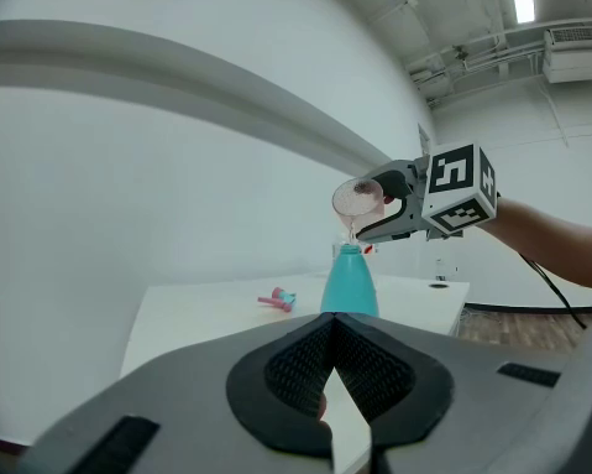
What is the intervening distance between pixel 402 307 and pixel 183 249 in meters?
0.650

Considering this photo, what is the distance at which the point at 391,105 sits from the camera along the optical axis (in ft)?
3.786

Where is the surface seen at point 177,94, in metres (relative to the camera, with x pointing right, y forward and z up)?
(-0.457, 0.538, 0.498)

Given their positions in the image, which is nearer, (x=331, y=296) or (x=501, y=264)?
(x=331, y=296)

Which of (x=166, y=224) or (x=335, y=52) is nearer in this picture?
(x=166, y=224)

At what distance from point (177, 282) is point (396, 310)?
63.5 cm

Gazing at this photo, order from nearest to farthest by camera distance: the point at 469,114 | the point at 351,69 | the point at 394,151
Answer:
the point at 351,69, the point at 394,151, the point at 469,114

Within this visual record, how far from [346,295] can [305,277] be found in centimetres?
54.3

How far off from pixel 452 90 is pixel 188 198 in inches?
128.49

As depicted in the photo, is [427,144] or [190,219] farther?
[427,144]

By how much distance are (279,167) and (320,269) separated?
517 mm

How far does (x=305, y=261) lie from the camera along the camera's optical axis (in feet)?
2.841

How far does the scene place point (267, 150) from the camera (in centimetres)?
75.5

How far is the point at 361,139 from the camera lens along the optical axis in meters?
0.904

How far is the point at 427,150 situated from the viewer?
1.688 meters

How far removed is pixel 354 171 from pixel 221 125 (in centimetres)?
78.9

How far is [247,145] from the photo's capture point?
706 millimetres

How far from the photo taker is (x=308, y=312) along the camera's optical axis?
1.215 ft

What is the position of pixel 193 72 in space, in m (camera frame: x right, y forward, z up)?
(-0.403, 0.514, 0.578)

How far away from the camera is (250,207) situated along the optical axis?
0.720 meters

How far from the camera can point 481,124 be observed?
1.465 m

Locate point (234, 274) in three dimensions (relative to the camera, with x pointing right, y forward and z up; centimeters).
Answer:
(-22.7, 68.3, -13.5)

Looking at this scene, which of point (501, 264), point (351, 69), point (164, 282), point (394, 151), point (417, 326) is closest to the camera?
point (417, 326)
